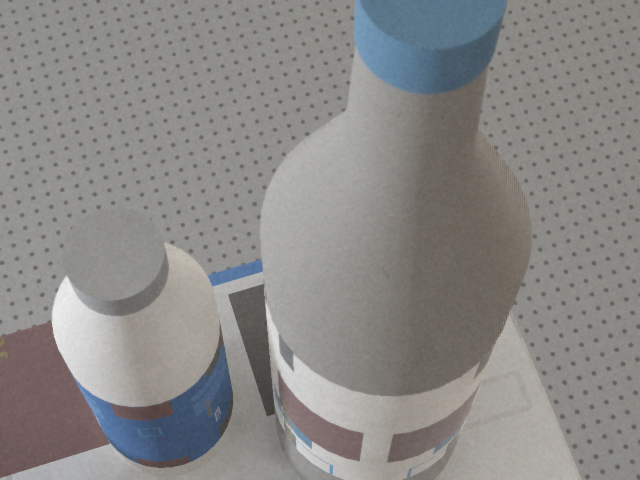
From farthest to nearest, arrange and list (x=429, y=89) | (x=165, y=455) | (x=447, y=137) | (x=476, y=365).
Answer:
(x=165, y=455) > (x=476, y=365) > (x=447, y=137) > (x=429, y=89)

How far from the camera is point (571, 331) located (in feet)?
5.00

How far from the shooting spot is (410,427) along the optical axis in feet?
1.33

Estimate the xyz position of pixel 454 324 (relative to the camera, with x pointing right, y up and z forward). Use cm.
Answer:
(3.5, -2.2, 33.6)

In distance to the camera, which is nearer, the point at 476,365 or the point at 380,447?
the point at 476,365

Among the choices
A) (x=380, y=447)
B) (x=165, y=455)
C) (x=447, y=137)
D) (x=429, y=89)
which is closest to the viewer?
(x=429, y=89)

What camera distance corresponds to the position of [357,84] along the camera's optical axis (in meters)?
0.28

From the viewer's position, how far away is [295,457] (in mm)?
494

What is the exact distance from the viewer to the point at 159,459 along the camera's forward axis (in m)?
0.49

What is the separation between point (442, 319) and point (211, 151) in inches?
51.40

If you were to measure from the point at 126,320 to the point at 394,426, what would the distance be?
9.1cm

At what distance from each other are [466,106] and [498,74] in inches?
56.12

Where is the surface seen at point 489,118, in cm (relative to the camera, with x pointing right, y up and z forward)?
(21.9, 15.7, 164.3)

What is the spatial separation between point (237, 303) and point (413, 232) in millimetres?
244

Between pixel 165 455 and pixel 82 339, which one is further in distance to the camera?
pixel 165 455

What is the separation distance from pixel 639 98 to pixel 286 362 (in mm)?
1350

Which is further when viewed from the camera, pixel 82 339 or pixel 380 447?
pixel 380 447

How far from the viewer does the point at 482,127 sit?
1.64 m

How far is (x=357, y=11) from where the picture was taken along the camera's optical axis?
0.25 m

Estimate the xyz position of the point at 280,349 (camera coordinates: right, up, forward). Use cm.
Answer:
(-1.2, -3.4, 39.3)

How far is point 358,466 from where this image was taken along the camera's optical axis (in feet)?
1.48

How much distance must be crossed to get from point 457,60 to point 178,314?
0.18 m

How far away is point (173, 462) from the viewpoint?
1.623 ft
